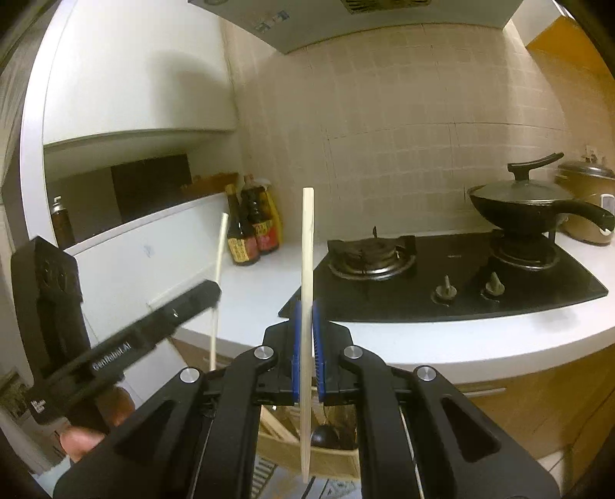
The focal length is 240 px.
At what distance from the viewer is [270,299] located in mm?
506

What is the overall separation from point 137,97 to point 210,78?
350 mm

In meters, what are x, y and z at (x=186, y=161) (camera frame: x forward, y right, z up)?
(0.979, -0.580, 0.430)

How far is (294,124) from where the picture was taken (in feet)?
2.515

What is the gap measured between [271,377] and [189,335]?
47.6 centimetres

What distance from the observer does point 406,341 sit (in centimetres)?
30.0

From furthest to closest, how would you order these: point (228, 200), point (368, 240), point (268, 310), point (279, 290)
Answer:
point (228, 200)
point (368, 240)
point (279, 290)
point (268, 310)

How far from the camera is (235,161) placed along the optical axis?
888 mm

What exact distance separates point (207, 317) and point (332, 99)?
759mm

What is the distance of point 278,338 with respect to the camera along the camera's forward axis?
88mm

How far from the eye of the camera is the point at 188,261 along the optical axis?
632 millimetres

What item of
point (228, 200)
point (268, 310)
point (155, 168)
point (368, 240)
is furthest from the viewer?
point (155, 168)

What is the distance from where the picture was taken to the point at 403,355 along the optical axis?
276mm

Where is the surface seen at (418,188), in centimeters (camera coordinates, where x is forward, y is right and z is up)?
(69.7, 36.3, 20.3)

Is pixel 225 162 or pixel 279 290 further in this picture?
pixel 225 162

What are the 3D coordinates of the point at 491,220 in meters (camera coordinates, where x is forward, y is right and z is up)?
(0.426, 0.428, 0.070)

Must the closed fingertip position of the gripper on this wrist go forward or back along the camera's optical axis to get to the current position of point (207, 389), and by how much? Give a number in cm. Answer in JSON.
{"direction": "back", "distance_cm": 6.7}

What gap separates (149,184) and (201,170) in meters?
0.257

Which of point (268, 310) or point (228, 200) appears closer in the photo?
point (268, 310)

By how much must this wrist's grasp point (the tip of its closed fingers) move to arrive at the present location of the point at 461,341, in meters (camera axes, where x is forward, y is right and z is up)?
(0.129, 0.213, -0.090)

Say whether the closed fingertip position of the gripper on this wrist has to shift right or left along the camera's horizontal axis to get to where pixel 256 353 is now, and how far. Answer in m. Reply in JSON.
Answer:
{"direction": "left", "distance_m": 0.019}

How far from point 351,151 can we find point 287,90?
1.106 ft

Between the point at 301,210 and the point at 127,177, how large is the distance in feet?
2.371

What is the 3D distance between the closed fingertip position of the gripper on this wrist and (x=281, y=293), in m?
0.406

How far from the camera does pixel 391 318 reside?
353 mm

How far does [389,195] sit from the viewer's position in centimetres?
74.3

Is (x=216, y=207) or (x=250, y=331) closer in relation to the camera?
(x=250, y=331)
